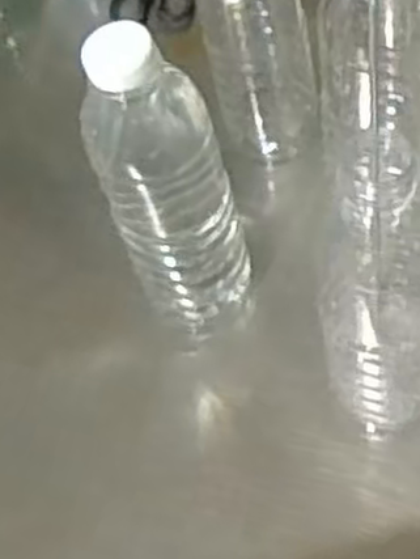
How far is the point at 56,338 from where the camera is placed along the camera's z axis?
2.051 ft

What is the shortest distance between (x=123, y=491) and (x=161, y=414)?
4.4cm

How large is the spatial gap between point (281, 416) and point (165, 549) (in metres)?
0.090

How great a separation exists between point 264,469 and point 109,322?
13.1 cm

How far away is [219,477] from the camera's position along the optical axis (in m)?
0.548

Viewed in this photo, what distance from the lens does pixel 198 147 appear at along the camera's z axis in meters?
0.474

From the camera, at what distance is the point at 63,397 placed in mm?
602

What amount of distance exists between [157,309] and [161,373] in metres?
0.037

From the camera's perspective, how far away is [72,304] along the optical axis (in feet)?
2.050

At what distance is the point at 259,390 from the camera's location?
571 millimetres

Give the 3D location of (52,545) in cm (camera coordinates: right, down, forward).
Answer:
(-8.1, 13.7, 55.8)

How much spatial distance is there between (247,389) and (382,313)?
0.093 metres

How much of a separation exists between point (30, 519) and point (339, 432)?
0.569ft

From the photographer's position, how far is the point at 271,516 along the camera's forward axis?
1.744ft

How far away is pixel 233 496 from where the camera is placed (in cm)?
54.2

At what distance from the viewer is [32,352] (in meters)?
0.633

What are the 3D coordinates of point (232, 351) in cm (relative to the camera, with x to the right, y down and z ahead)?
(1.3, 4.0, 58.4)

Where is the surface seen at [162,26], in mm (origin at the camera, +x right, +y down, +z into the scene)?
(-36, -190, 738)
